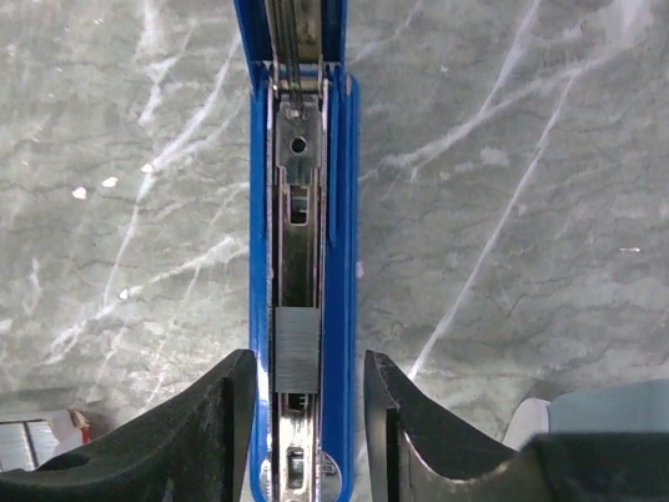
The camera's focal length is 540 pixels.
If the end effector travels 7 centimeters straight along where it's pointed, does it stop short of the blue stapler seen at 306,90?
no
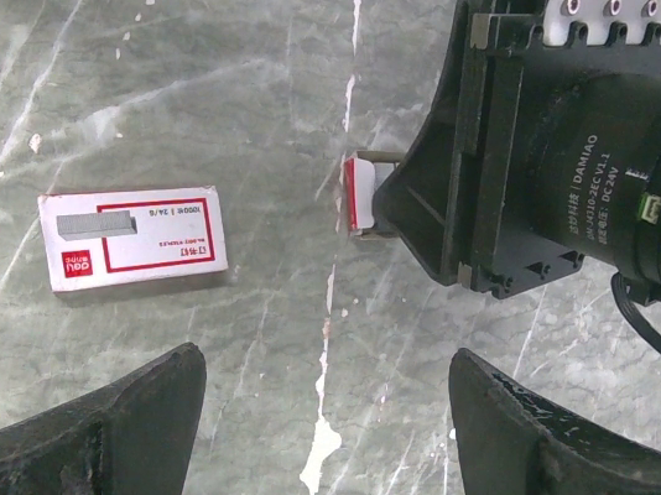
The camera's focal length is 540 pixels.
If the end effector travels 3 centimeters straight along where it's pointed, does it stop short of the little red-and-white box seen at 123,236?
yes
